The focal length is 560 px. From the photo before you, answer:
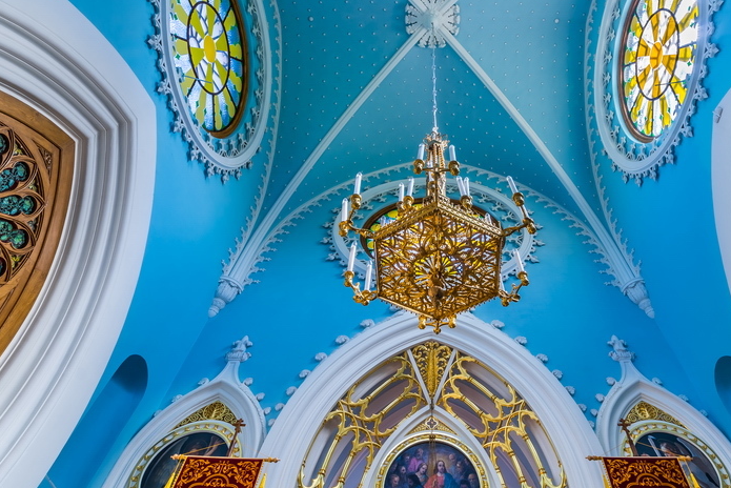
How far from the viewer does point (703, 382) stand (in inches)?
249

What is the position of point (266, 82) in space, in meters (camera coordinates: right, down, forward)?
(-1.53, -2.61, 9.02)

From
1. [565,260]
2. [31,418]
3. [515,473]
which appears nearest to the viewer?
[31,418]

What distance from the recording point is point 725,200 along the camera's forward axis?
5.32 m

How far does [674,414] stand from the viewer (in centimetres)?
643

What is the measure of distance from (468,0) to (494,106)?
5.88 ft

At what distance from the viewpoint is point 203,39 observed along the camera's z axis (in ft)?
24.6

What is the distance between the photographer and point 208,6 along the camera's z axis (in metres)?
7.54

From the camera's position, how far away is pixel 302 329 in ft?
26.4

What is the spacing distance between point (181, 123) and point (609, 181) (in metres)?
5.99

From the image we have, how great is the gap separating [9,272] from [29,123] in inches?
50.9

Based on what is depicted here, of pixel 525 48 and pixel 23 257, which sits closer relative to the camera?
pixel 23 257

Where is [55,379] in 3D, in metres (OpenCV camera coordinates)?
(-2.56, 1.09, 5.30)

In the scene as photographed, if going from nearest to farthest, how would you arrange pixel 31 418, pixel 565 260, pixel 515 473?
pixel 31 418 < pixel 515 473 < pixel 565 260

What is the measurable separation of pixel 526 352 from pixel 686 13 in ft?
15.2

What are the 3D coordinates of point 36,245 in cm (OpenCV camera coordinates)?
(-289, -3, 548)

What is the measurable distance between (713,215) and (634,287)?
81.6 inches

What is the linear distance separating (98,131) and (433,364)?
16.1 ft

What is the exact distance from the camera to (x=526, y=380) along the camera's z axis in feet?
23.6

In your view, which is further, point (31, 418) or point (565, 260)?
point (565, 260)

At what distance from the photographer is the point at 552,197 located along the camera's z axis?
9293mm

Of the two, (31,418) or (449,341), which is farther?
(449,341)

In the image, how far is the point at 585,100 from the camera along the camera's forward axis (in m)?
8.63
